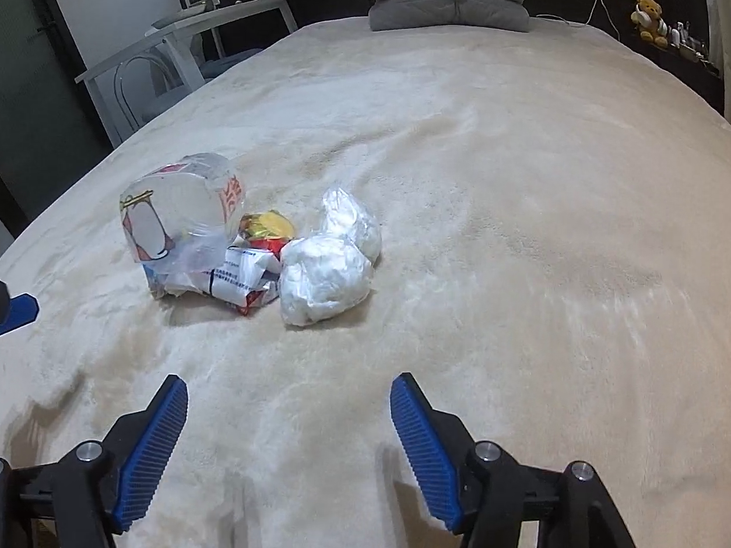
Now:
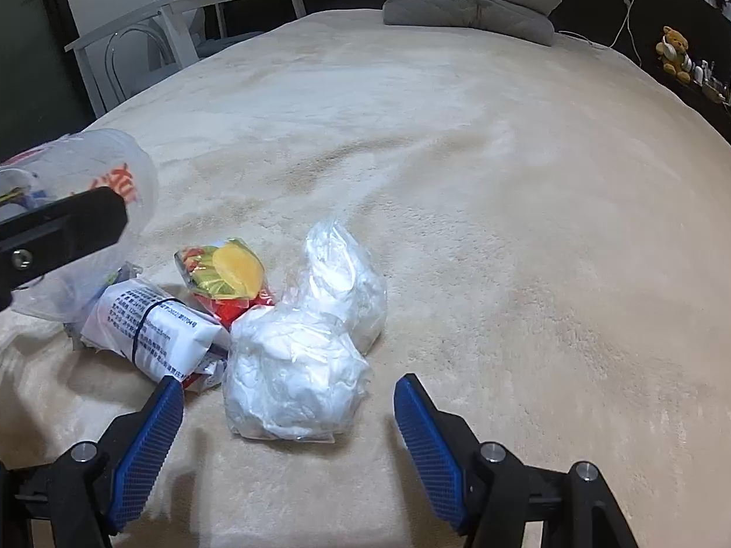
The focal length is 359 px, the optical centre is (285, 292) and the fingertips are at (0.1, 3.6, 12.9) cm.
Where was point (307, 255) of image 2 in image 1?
[324, 207]
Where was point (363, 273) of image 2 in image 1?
[361, 212]
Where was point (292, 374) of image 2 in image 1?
[323, 263]
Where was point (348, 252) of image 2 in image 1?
[351, 201]
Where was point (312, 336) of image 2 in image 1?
[333, 243]
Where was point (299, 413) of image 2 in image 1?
[330, 288]
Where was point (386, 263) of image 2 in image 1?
[381, 216]
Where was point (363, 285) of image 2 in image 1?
[362, 220]
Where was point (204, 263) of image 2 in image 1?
[254, 222]
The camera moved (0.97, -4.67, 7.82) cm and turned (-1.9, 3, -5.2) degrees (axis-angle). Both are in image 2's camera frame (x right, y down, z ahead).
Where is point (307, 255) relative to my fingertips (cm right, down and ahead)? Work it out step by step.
In image 1: (324, 207)
Lens distortion: small
With the camera's turn undone = (324, 207) rotated by (1.9, -3, 5.2) degrees = (313, 198)
Shift in y = 198 - 255 = -57 px
Pixels from centre = 198 - 292 = -94 px
Depth = (focal length × move down - pixels from centre × move ahead) / shift = (359 × (-4.67) - (-94) × 7.82) / (-57) = (-1676.53 - (-735.08)) / (-57) = -941.45 / (-57) = 16.5 cm
Right of the camera = (x - centre x) × depth / focal length = (307 - 285) × 16.5 / 359 = 1.0 cm
Down from the camera = (y - centre y) × depth / focal length = (255 - 292) × 16.5 / 359 = -1.7 cm
From the fingertips = (right, down, depth) - fingertips = (1.0, -1.7, 16.5) - (0.1, 3.6, 12.9) = (0.9, -5.3, 3.6) cm
Would closing now pinch that exact spot? no
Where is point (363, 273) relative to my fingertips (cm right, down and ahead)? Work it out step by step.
In image 1: (361, 212)
Lens distortion: small
With the camera's turn undone = (361, 212) rotated by (1.9, -3, 5.2) degrees = (350, 207)
Shift in y = 207 - 273 = -66 px
Pixels from centre = 207 - 292 = -85 px
Depth = (focal length × move down - pixels from centre × move ahead) / shift = (359 × (-4.67) - (-85) × 7.82) / (-66) = (-1676.53 - (-664.7)) / (-66) = -1011.83 / (-66) = 15.3 cm
Right of the camera = (x - centre x) × depth / focal length = (363 - 285) × 15.3 / 359 = 3.3 cm
Down from the camera = (y - centre y) × depth / focal length = (273 - 292) × 15.3 / 359 = -0.8 cm
From the fingertips = (right, down, depth) - fingertips = (3.3, -0.8, 15.3) - (0.1, 3.6, 12.9) = (3.2, -4.4, 2.4) cm
Would closing now pinch that exact spot? no
